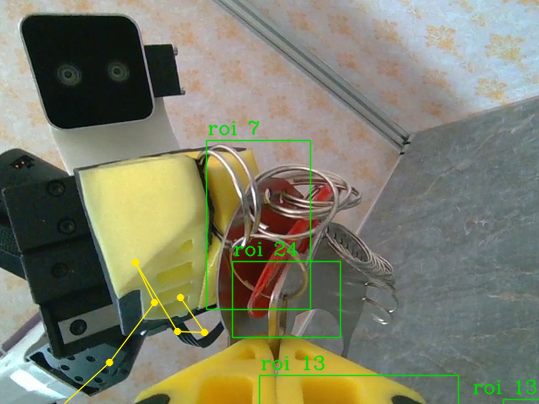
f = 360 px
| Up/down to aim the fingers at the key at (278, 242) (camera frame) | Up. |
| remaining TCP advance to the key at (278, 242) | 1.8 cm. |
